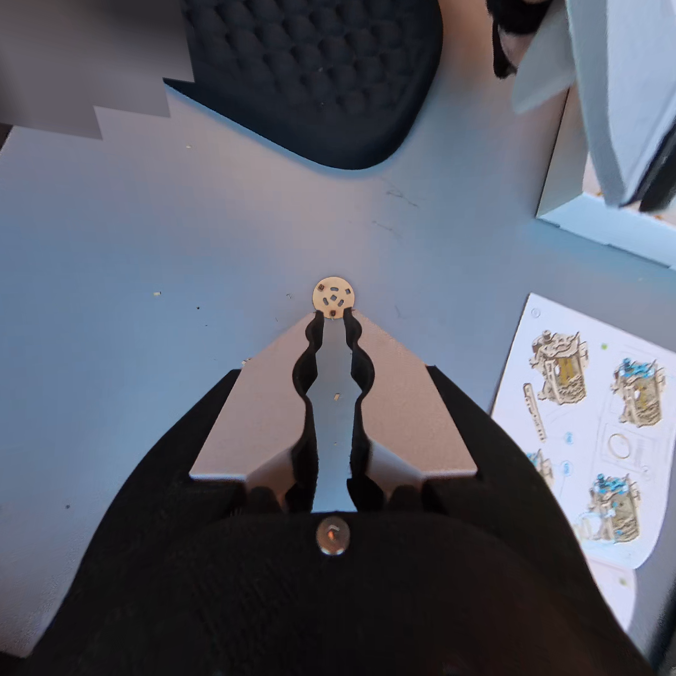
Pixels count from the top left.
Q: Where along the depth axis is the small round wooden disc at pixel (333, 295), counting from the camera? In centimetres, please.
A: 18 centimetres
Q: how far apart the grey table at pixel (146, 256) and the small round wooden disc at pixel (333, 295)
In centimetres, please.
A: 11 centimetres
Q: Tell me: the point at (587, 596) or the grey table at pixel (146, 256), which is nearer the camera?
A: The point at (587, 596)
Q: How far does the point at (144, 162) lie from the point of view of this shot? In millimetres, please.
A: 165 millimetres
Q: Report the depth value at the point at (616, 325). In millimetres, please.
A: 201 millimetres
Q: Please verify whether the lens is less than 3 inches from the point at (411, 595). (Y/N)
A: Y
